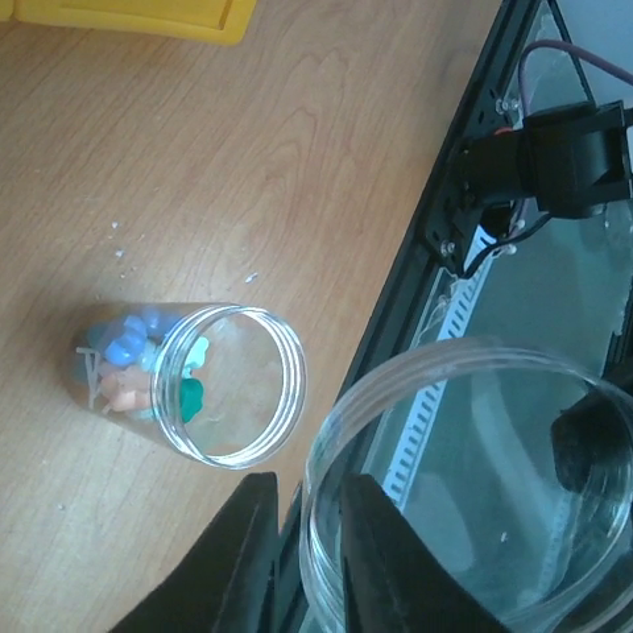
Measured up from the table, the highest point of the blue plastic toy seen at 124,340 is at 60 millimeters.
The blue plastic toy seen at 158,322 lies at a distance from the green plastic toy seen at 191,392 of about 43 millimeters.
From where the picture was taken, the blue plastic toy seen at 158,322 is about 230 millimeters away.
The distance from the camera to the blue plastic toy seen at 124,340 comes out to 227 millimeters.
